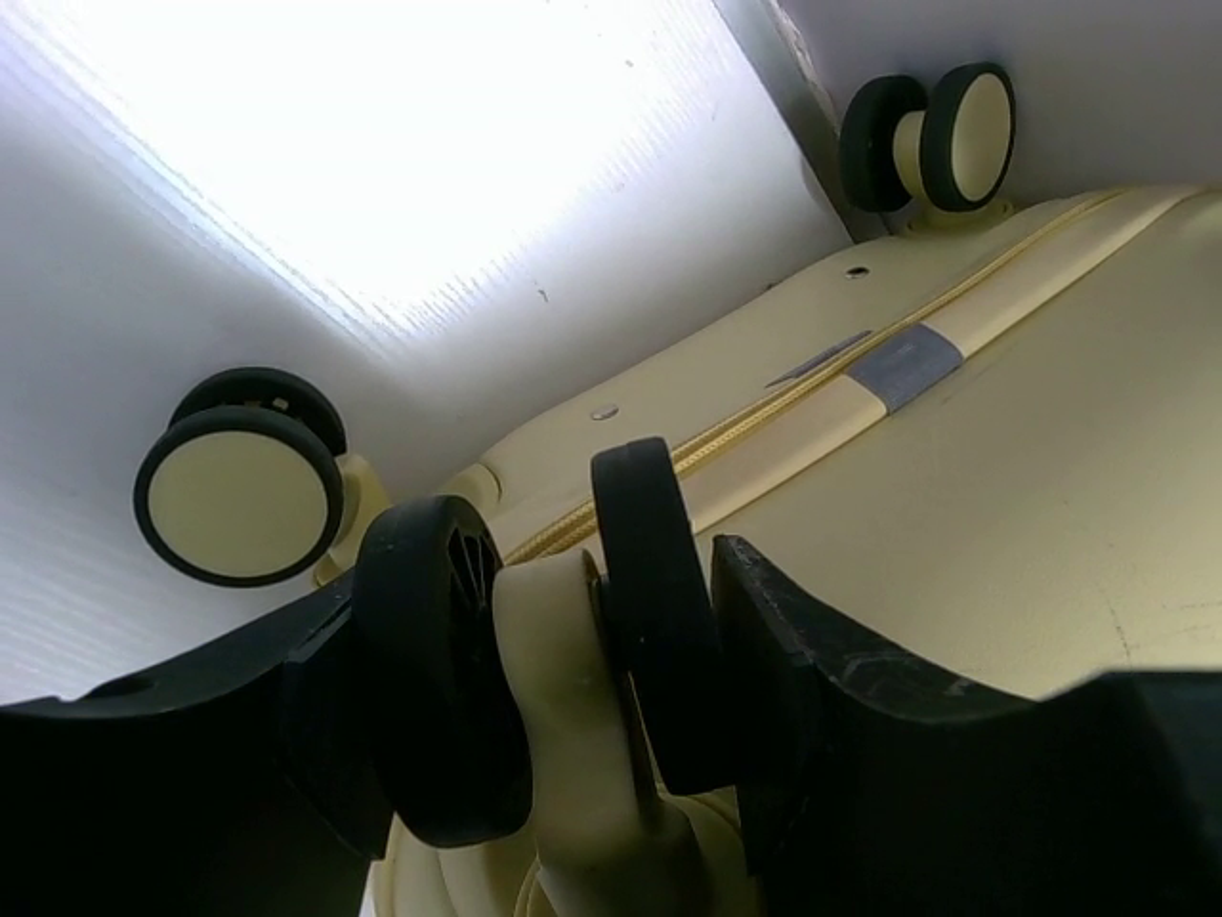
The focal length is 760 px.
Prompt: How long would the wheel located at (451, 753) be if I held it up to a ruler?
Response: My estimate is 4.9 cm.

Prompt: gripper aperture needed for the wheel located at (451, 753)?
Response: Approximately 1.9 cm.

